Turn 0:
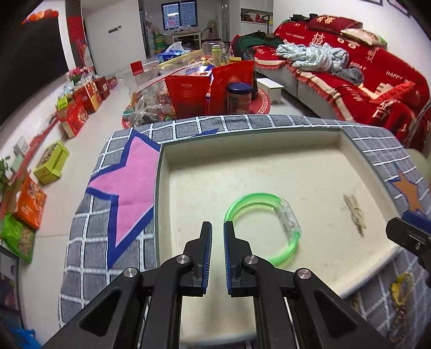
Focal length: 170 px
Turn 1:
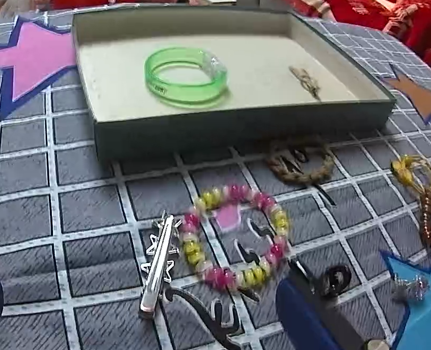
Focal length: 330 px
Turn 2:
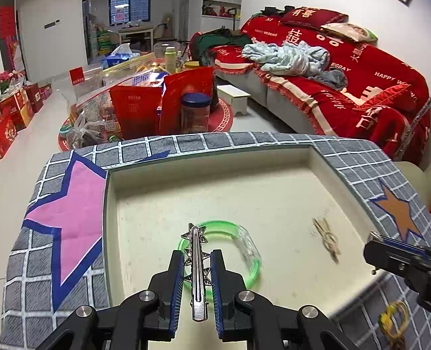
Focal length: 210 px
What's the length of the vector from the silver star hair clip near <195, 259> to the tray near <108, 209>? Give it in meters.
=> Around 0.117 metres
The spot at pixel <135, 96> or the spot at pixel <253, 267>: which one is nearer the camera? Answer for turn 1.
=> The spot at pixel <253, 267>
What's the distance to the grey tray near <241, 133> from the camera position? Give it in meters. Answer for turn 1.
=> Around 0.237 metres
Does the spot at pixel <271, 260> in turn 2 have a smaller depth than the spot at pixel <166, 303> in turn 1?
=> No
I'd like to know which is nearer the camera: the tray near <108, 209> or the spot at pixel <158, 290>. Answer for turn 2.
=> The spot at pixel <158, 290>
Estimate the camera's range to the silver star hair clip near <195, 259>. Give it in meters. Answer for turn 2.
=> Around 0.118 metres
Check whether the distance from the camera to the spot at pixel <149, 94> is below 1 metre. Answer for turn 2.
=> Yes
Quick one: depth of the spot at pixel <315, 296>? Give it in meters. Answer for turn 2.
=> Around 0.157 metres
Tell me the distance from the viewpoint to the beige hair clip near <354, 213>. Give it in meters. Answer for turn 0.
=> Around 0.160 metres
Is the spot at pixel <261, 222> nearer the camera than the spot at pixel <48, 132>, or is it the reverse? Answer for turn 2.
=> The spot at pixel <261, 222>
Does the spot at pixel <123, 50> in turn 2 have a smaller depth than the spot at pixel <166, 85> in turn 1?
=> No
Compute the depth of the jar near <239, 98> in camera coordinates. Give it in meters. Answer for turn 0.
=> Around 0.562 metres
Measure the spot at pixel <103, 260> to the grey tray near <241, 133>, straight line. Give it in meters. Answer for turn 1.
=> Around 0.131 metres
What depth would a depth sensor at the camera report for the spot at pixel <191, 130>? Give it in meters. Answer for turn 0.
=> Around 0.280 metres
